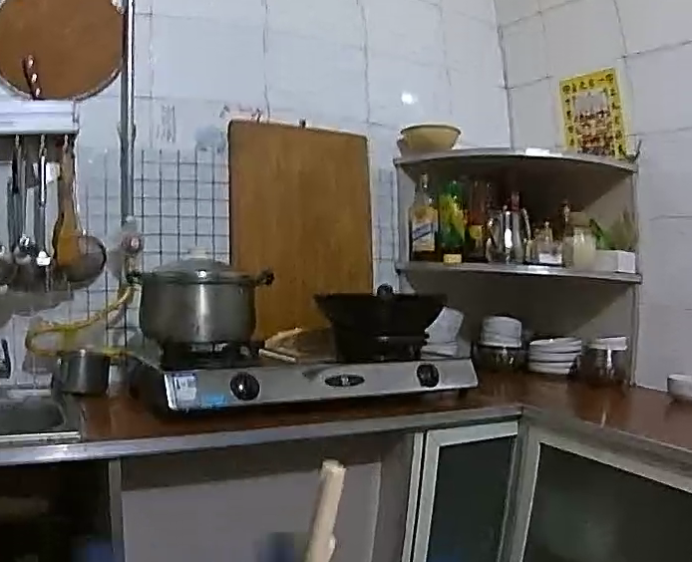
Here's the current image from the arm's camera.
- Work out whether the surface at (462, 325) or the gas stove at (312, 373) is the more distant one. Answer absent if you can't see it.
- The surface at (462, 325) is further away.
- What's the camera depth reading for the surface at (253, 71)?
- Close to 5 feet.
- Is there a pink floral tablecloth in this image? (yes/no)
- No
